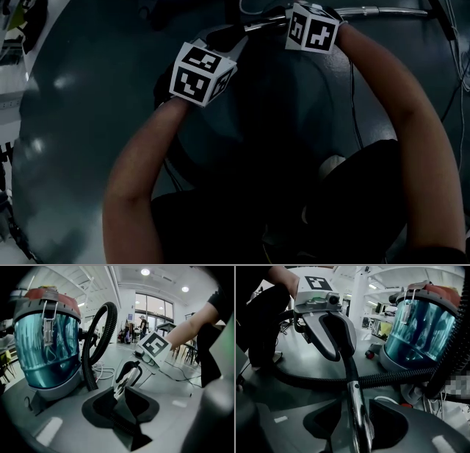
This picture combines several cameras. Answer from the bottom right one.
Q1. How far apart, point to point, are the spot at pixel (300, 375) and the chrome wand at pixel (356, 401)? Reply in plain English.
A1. The 3D distance between the spot at pixel (300, 375) and the chrome wand at pixel (356, 401) comes to 0.262 m.

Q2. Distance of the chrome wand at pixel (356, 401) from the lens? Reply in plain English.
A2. In camera coordinates, the chrome wand at pixel (356, 401) has a depth of 0.084 m.

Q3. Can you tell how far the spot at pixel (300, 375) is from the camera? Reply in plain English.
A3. From where the picture was taken, the spot at pixel (300, 375) is about 0.223 m away.

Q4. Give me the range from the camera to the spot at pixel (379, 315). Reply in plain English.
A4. The spot at pixel (379, 315) is at a depth of 0.840 m.

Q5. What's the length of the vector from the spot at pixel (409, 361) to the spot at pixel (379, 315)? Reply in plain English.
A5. The distance of the spot at pixel (409, 361) from the spot at pixel (379, 315) is about 0.973 m.

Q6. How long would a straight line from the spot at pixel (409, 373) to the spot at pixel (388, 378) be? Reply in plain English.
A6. Measured in 3D, the distance from the spot at pixel (409, 373) to the spot at pixel (388, 378) is 0.057 m.

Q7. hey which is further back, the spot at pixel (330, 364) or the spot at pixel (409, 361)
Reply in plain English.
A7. As for the spot at pixel (330, 364) and the spot at pixel (409, 361), the farther away is the spot at pixel (330, 364).

